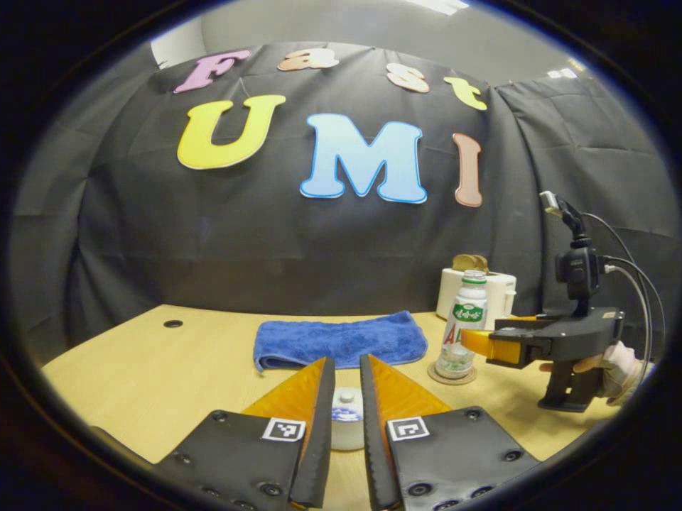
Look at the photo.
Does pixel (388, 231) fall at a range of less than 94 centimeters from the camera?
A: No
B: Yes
B
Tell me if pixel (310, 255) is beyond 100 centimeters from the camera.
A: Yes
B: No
B
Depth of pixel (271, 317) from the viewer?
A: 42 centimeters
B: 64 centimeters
B
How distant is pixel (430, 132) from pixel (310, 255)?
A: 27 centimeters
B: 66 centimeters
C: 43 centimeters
B
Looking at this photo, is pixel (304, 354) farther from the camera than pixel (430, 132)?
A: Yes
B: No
B
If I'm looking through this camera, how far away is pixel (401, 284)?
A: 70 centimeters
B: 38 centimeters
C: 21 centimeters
A
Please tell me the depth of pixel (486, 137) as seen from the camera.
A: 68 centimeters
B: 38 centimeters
A
